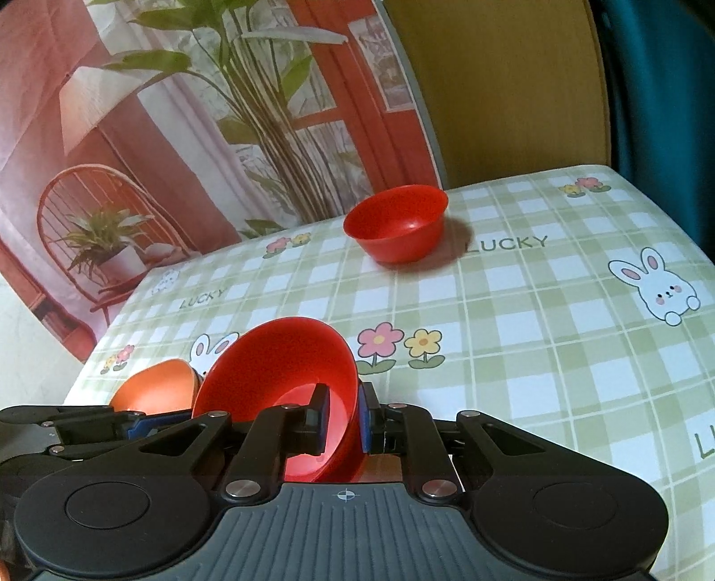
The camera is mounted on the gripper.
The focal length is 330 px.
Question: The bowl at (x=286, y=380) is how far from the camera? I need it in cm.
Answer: 21 cm.

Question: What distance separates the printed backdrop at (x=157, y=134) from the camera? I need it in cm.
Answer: 45 cm.

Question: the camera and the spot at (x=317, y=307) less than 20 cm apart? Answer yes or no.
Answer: No.

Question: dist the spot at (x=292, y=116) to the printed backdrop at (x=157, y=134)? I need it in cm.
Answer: 24 cm.

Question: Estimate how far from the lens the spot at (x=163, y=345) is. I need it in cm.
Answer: 42 cm.

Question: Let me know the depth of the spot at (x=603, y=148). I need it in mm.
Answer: 354 mm.

